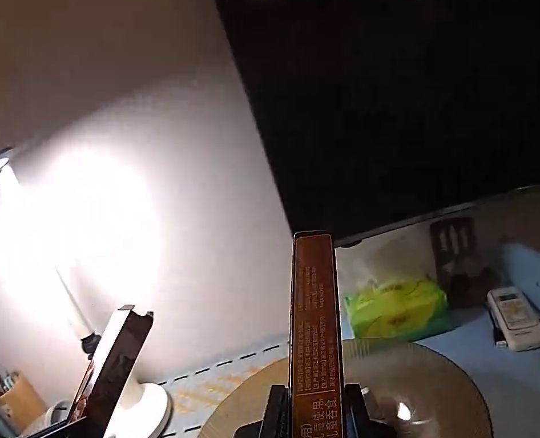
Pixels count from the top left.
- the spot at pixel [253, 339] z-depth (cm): 53
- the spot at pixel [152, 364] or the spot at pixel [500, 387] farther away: spot at pixel [152, 364]
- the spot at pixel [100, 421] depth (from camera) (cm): 16
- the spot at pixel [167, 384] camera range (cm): 52
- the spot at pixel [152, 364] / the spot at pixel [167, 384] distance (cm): 4
